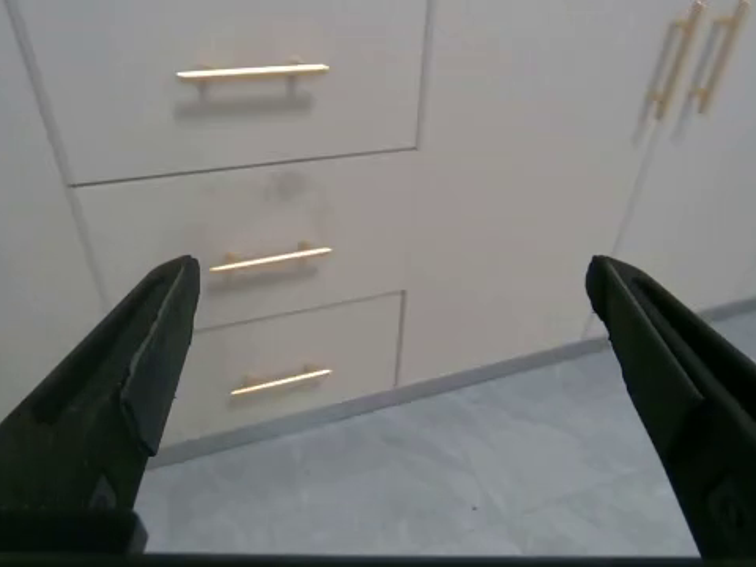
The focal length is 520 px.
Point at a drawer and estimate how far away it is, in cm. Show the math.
Location: (145, 125)
Endpoints: (44, 92), (418, 92)
Apparent span = 418 − 44 = 374 px
True span ≈ 40.0 cm
Distance = focal length × true span ÷ apparent span = 520 × 40.0 ÷ 374 = 55.6 cm
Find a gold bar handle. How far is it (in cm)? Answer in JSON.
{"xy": [684, 24], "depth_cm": 70.3}
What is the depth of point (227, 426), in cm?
87.1
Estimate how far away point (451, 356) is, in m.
0.972
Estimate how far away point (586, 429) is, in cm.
95.6
